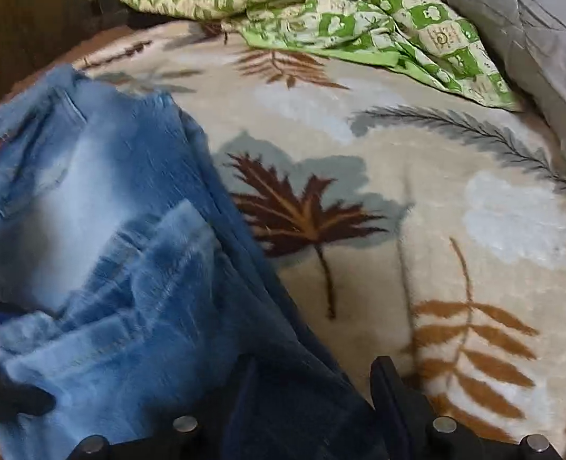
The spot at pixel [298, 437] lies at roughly 94 mm from the camera.
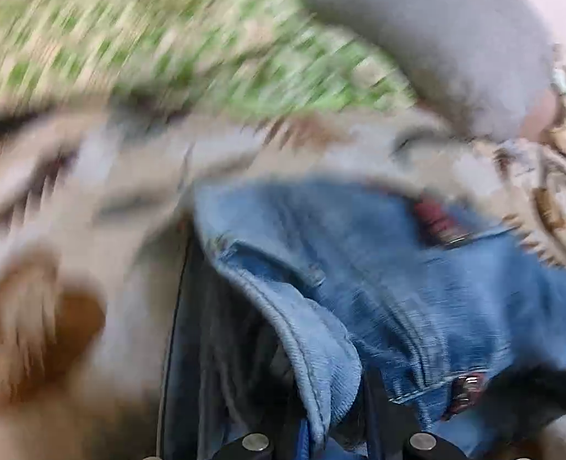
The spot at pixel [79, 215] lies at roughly 258 mm from the camera.
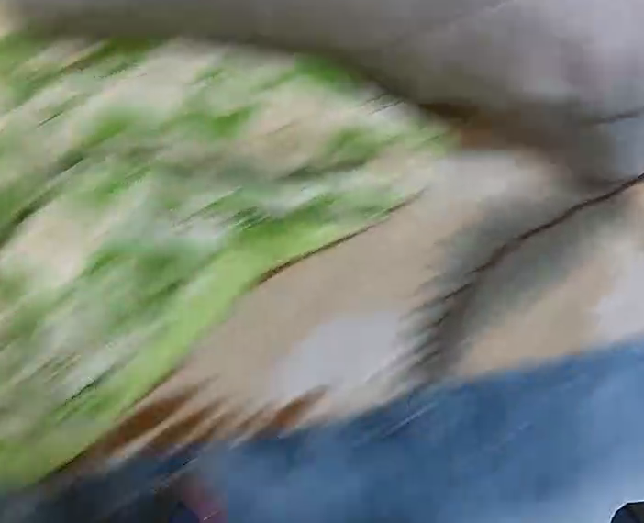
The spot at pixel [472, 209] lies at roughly 325 mm from the camera.
